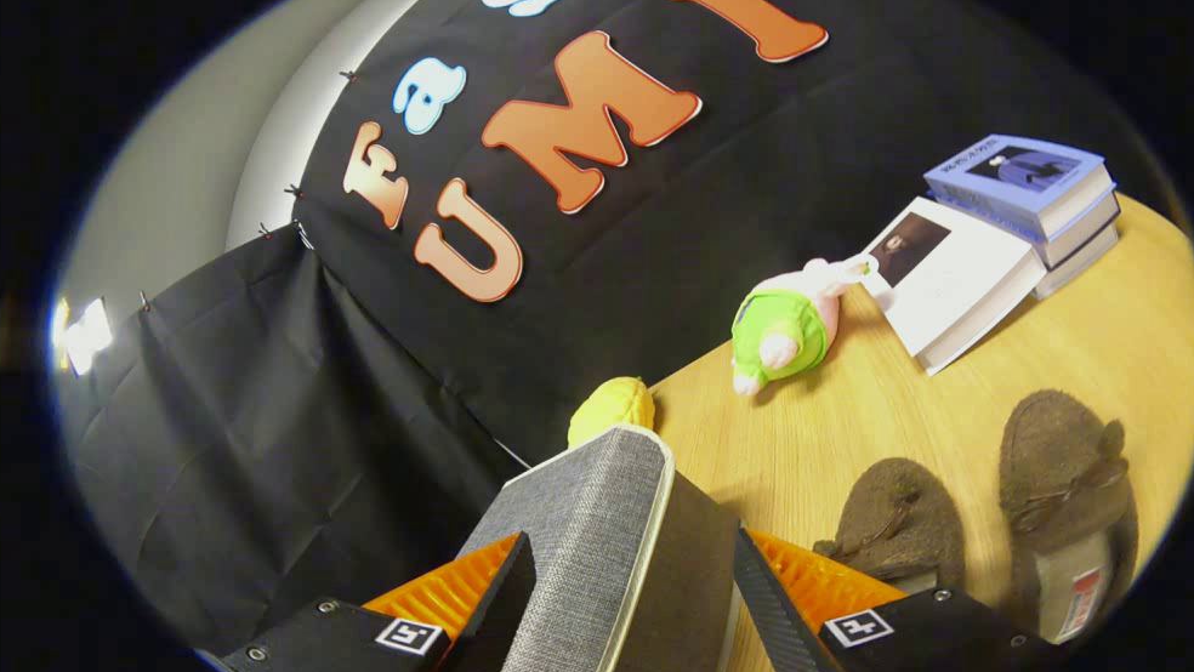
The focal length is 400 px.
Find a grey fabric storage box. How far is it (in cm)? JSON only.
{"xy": [657, 670], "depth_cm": 16.7}
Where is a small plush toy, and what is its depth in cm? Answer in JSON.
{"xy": [786, 315], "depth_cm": 38.3}
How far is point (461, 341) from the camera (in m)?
1.006
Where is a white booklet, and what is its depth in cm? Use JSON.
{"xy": [959, 269], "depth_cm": 26.7}
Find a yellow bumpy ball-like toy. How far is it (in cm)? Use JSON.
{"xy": [619, 403], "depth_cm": 58.4}
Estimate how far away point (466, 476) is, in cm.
97.8
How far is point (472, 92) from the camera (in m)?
0.571
